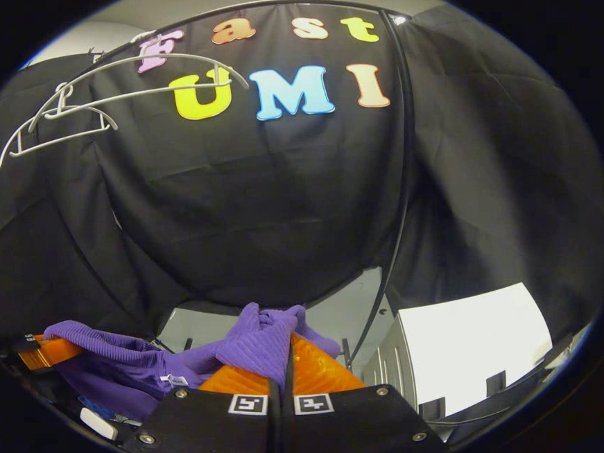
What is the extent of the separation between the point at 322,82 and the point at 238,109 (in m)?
0.401

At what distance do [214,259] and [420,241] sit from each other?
1055 mm

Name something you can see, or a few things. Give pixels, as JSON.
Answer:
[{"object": "garment", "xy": [120, 360]}, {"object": "black rack tube", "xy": [403, 186]}]

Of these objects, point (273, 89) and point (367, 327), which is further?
point (273, 89)

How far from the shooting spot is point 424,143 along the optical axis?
82.2 cm

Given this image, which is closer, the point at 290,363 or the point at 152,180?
the point at 290,363

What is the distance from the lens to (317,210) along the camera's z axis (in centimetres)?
102.3

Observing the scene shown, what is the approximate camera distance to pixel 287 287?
1.111 meters

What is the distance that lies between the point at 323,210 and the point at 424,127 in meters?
0.662

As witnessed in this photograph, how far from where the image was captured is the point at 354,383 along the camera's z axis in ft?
0.250

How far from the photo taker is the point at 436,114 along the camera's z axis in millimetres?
715

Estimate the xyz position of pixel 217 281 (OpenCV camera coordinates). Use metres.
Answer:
(-0.432, 0.324, 1.052)

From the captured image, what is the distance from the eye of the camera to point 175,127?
80.3 centimetres

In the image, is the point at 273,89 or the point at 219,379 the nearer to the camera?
the point at 219,379

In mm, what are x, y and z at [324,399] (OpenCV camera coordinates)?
(11, 75, 61)

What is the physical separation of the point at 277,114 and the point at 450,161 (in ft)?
2.493

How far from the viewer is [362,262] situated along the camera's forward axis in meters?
1.235

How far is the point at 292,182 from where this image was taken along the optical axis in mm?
967
